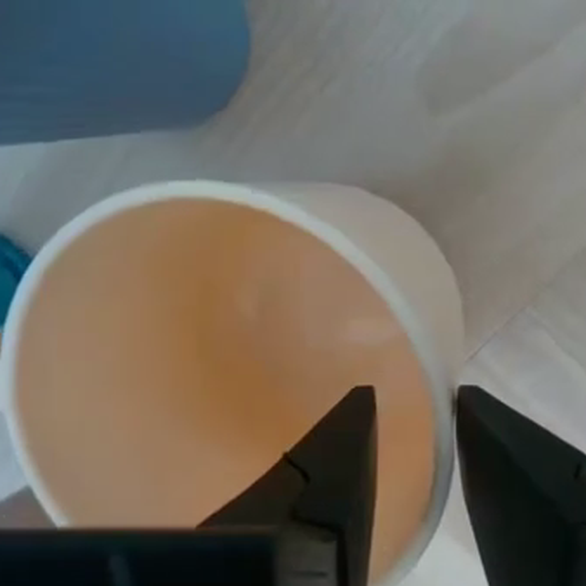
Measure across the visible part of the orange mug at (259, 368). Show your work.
Physical size ~ 8.5 cm
Edge pixels: (8, 312), (453, 412)
Size in pixels = sqrt((453 - 8)**2 + (412 - 312)**2) = 456 px
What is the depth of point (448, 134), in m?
0.165
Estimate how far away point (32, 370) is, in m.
0.111
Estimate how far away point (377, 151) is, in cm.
17.1
